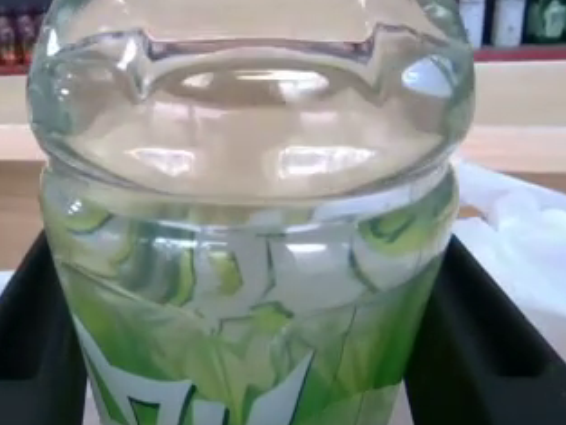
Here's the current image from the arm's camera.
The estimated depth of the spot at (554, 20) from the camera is 165.1 cm.
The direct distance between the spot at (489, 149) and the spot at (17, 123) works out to 23.9 cm.
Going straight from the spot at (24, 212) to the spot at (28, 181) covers 3.3 cm.
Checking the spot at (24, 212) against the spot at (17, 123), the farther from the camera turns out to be the spot at (24, 212).
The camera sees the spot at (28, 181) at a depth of 41.8 cm.
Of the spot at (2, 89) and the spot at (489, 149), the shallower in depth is the spot at (489, 149).
